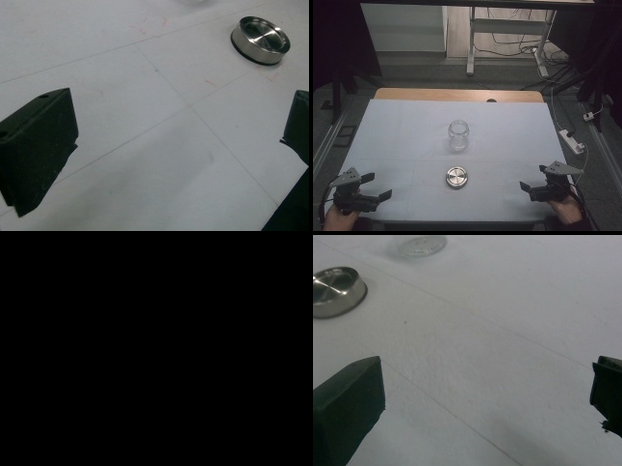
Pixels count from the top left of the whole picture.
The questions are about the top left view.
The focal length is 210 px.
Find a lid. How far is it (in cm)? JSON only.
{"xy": [260, 40], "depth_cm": 25.6}
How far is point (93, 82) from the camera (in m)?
0.18
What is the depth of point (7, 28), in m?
0.19
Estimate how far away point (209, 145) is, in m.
0.18
